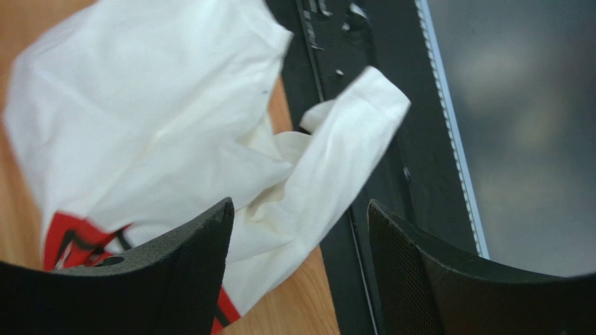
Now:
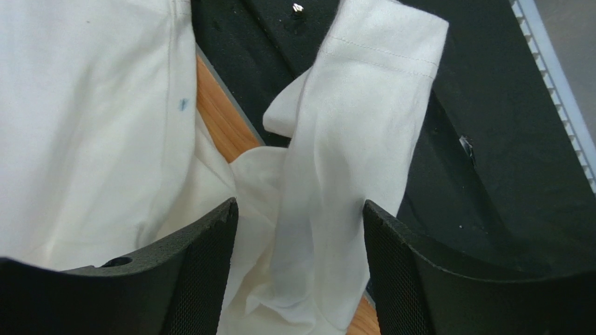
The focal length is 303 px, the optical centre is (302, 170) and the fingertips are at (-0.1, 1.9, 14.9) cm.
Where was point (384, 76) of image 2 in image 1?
[375, 112]
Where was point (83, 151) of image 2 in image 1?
[204, 92]
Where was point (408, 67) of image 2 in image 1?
[387, 113]
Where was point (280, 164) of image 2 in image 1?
[302, 144]
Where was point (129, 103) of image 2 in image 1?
[238, 81]
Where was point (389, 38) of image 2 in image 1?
[381, 94]
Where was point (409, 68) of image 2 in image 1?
[387, 113]
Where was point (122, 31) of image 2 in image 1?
[252, 47]
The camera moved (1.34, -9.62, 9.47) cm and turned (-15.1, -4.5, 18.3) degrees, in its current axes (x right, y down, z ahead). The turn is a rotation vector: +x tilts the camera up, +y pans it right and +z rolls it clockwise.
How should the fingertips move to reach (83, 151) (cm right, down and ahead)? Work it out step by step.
In image 1: (204, 92)
Lens distortion: small
Without the rotation = (204, 92) rotated by (15.1, 4.5, -18.3) degrees = (188, 39)
Shift in y = 39 − 151 = -112 px
Pixels from centre = 39 − 170 = -131 px
Depth = (focal length × move down − pixels from centre × move ahead) ÷ shift = (303 × (-9.62) − (-131) × 9.47) ÷ (-112) = (-2914.86 − (-1240.57)) ÷ (-112) = -1674.29 ÷ (-112) = 14.9 cm
Right of the camera = (x − centre x) × depth ÷ focal length = (83 − 302) × 14.9 ÷ 303 = -10.8 cm
Down from the camera = (y − centre y) × depth ÷ focal length = (151 − 170) × 14.9 ÷ 303 = -0.9 cm
Offset = (right, down, depth) − fingertips = (-10.8, -0.9, 14.9) − (-0.1, 1.9, 14.9) = (-10.7, -2.8, 0.0) cm
Would closing now pinch that exact spot? no
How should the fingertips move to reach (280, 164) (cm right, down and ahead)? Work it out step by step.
In image 1: (302, 144)
Lens distortion: small
Without the rotation = (302, 144) rotated by (15.1, 4.5, -18.3) degrees = (304, 58)
Shift in y = 58 − 164 = -106 px
Pixels from centre = 58 − 170 = -112 px
Depth = (focal length × move down − pixels from centre × move ahead) ÷ shift = (303 × (-9.62) − (-112) × 9.47) ÷ (-106) = (-2914.86 − (-1060.64)) ÷ (-106) = -1854.22 ÷ (-106) = 17.5 cm
Right of the camera = (x − centre x) × depth ÷ focal length = (280 − 302) × 17.5 ÷ 303 = -1.3 cm
Down from the camera = (y − centre y) × depth ÷ focal length = (164 − 170) × 17.5 ÷ 303 = -0.3 cm
Offset = (right, down, depth) − fingertips = (-1.3, -0.3, 17.5) − (-0.1, 1.9, 14.9) = (-1.2, -2.2, 2.6) cm
Would closing now pinch that exact spot? no
